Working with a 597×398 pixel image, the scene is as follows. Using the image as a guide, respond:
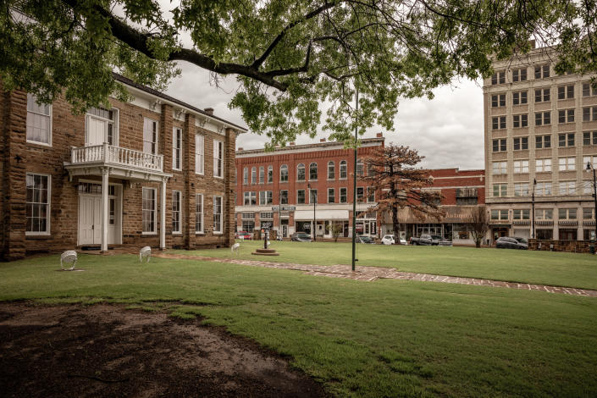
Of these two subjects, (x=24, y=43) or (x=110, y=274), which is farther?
(x=110, y=274)

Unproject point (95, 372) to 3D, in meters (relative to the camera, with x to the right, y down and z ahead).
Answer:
(-2.25, 1.92, 3.86)

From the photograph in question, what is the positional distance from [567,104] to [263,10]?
53.1 metres

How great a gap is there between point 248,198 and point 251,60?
5049cm

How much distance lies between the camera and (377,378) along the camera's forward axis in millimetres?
3801

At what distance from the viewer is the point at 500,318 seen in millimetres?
6500

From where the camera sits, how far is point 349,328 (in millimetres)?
5707

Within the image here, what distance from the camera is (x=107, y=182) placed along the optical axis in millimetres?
16219

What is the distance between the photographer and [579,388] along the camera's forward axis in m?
3.69

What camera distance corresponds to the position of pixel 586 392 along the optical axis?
3.61 meters

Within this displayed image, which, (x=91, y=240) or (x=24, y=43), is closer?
(x=24, y=43)

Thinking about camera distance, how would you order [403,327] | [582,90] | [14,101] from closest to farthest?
[403,327] → [14,101] → [582,90]

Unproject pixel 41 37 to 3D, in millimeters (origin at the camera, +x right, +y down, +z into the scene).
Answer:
(-5664, -3549, 7680)

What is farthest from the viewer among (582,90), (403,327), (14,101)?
(582,90)

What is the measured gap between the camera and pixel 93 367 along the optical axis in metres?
3.99

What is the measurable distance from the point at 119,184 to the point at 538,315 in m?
18.3

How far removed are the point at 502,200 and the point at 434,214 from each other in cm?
1449

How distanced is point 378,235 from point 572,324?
4407 centimetres

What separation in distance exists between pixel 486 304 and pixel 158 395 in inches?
281

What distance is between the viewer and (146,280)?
9.76 meters

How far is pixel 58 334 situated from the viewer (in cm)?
506

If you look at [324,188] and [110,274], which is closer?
[110,274]

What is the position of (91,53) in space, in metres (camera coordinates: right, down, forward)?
(-4.81, -3.36, 8.09)
